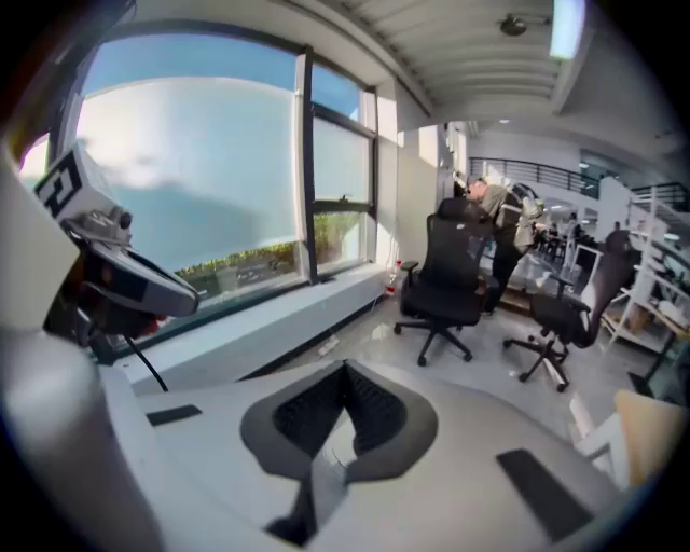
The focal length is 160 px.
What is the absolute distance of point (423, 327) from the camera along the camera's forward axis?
1.25 metres

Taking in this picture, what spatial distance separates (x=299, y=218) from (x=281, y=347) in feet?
3.22

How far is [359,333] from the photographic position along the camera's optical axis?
4.498 feet

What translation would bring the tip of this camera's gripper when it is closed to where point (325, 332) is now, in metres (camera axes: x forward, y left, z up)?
(1.191, 0.163, -0.387)

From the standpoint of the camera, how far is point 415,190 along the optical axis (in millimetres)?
1403

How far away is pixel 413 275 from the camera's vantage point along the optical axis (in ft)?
4.89

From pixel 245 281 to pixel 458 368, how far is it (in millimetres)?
1699

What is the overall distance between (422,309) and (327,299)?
67.9 centimetres

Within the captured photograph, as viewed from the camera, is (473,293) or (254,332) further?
(473,293)

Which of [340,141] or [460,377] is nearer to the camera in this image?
[460,377]

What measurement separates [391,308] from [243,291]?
1.43 metres

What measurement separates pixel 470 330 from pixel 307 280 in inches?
63.02

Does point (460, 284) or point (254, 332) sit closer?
point (254, 332)

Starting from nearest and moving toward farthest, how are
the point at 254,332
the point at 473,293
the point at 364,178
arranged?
the point at 254,332 < the point at 473,293 < the point at 364,178

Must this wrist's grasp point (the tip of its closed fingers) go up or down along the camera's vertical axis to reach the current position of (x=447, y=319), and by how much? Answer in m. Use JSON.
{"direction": "down", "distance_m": 0.189}

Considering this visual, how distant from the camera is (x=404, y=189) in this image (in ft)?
4.84

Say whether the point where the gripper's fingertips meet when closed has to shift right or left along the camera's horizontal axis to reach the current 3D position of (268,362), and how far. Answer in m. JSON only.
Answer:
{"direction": "left", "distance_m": 0.508}

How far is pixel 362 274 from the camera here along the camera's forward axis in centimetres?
165.7

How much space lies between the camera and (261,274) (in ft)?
3.92

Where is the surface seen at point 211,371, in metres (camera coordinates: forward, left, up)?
(0.686, 0.751, -0.517)

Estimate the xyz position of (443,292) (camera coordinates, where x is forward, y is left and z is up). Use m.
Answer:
(1.098, -0.726, -0.099)

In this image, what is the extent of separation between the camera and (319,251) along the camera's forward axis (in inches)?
61.02

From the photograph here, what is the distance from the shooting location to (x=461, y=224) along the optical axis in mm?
1061

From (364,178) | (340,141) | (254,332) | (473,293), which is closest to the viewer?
(254,332)

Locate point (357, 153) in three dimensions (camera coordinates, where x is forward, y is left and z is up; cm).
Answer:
(142.5, -12.0, 129.2)

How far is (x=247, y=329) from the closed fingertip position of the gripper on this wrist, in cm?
97.3

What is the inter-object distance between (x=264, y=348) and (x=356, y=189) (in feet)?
5.40
